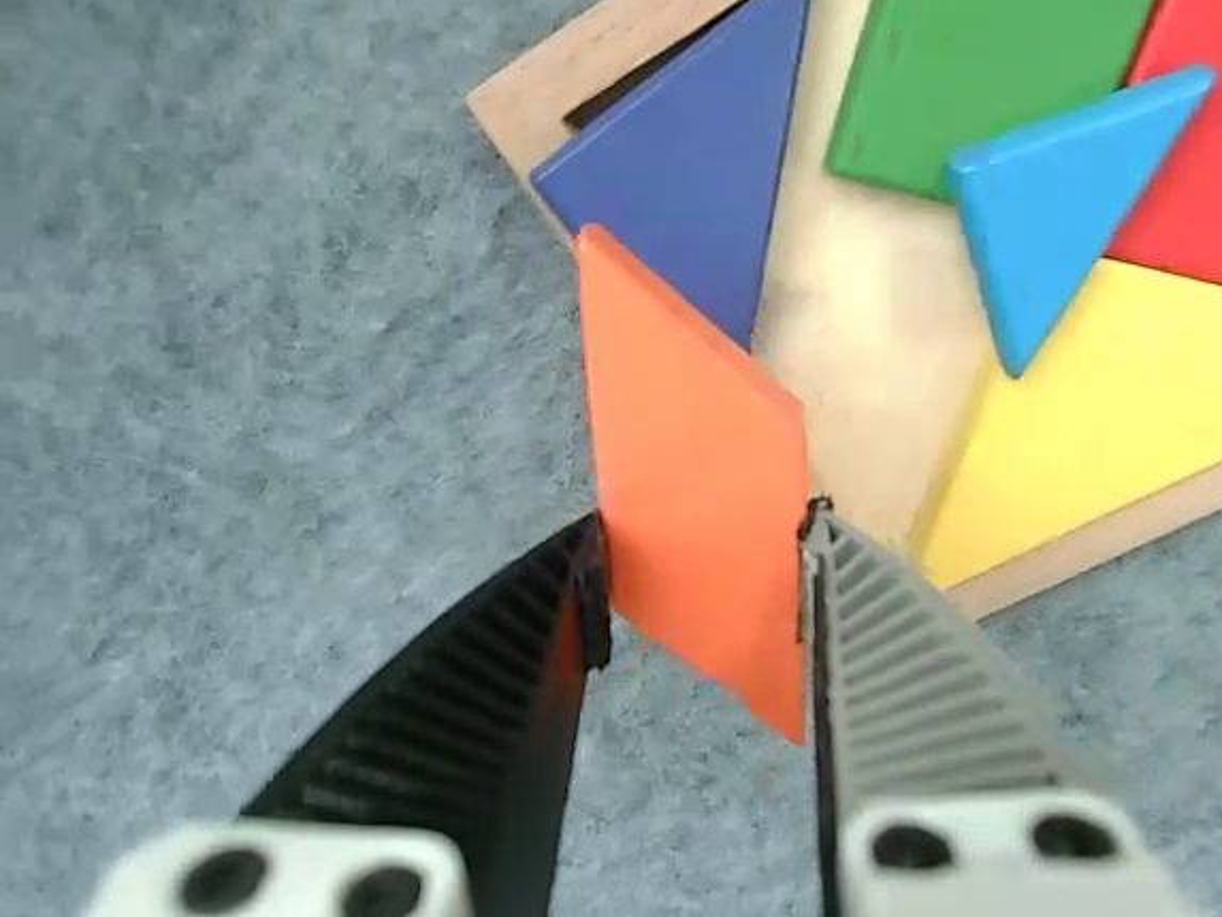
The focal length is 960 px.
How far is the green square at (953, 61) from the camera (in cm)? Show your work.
Real size ~ 3.3 cm
Endpoints: (862, 35), (1091, 102)
Size in pixels = sqrt((1091 - 862)**2 + (102 - 35)**2) = 239 px
Distance = focal length * real size / size in pixels = 960 * 3.3 / 239 = 13.3 cm
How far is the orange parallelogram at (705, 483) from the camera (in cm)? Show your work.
Real size ~ 3.0 cm
Endpoints: (598, 494), (808, 473)
Size in pixels = sqrt((808 - 598)**2 + (494 - 473)**2) = 211 px
Distance = focal length * real size / size in pixels = 960 * 3.0 / 211 = 13.6 cm
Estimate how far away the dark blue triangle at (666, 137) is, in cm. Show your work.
Real size ~ 2.7 cm
Endpoints: (586, 123), (781, 157)
Size in pixels = sqrt((781 - 586)**2 + (157 - 123)**2) = 198 px
Distance = focal length * real size / size in pixels = 960 * 2.7 / 198 = 13.1 cm
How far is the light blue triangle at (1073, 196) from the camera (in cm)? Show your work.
Real size ~ 2.2 cm
Endpoints: (989, 140), (1121, 228)
Size in pixels = sqrt((1121 - 989)**2 + (228 - 140)**2) = 159 px
Distance = focal length * real size / size in pixels = 960 * 2.2 / 159 = 13.3 cm
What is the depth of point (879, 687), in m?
0.094
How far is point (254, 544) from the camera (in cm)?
17.8
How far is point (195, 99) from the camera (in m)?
0.143
